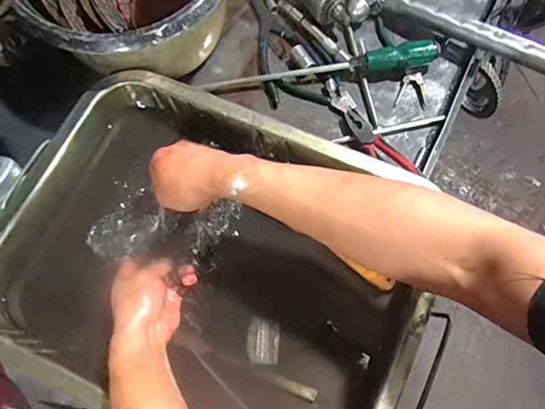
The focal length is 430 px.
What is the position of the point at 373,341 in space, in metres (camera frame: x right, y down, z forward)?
(0.131, 0.177, 0.531)

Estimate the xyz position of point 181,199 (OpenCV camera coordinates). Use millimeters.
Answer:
(-90, -3, 452)

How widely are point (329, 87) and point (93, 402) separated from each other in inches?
20.26

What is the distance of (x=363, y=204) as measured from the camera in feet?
1.23

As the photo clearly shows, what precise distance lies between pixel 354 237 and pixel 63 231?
404 millimetres

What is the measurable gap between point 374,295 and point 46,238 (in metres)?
0.43

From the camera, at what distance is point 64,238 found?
0.60 meters

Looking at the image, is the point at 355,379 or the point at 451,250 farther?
the point at 355,379

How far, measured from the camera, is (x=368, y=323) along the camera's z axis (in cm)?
53.8

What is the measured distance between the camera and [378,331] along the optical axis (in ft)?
1.74

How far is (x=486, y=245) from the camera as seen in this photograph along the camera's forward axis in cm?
32.8

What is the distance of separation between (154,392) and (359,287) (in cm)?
27.9

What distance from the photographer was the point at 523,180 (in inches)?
57.48

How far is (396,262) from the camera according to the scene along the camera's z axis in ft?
1.23

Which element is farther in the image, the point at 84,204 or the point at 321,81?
the point at 321,81

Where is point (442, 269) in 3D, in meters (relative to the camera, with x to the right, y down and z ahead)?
(0.145, 0.056, 0.352)

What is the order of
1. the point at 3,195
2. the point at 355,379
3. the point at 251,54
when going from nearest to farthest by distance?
the point at 355,379
the point at 3,195
the point at 251,54

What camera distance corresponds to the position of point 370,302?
54.4cm

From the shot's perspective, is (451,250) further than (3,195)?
No

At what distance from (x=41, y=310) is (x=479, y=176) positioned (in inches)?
53.39

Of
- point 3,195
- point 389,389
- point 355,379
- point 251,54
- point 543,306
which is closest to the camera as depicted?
point 543,306

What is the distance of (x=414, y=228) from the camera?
359 millimetres

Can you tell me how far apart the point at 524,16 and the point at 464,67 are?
0.34 meters
